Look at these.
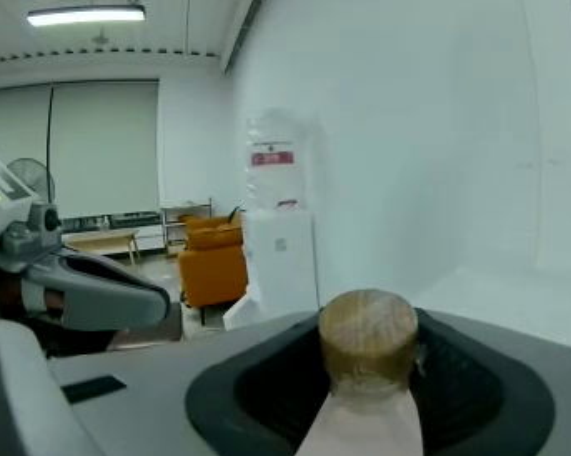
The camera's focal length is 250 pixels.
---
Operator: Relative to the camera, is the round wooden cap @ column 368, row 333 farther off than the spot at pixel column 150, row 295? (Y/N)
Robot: N.
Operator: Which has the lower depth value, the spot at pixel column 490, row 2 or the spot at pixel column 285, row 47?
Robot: spot at pixel column 490, row 2
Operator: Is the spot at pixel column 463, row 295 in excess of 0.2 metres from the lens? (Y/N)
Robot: Y.
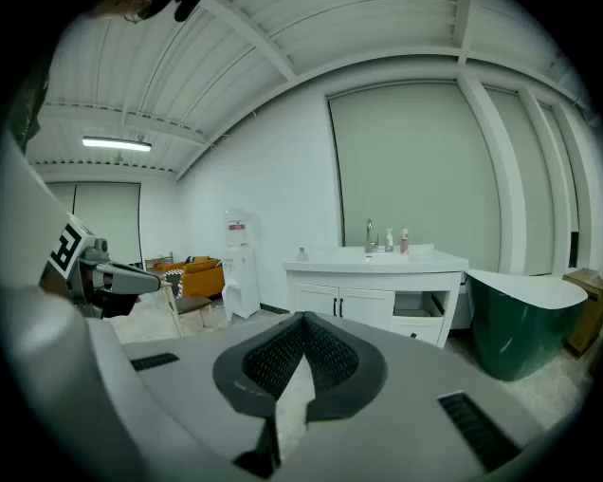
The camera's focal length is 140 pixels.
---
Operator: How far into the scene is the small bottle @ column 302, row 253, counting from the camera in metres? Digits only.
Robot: 0.920
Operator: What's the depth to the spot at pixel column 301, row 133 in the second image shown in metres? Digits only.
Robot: 1.331
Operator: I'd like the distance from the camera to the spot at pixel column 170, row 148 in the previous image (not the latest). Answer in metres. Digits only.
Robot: 3.741
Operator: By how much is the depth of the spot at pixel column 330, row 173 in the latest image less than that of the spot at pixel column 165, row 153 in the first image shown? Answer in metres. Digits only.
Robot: 2.511
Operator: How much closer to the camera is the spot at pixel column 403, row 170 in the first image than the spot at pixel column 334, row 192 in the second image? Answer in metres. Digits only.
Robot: 0.598
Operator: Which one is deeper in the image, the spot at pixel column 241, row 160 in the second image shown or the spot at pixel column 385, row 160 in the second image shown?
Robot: spot at pixel column 241, row 160 in the second image shown
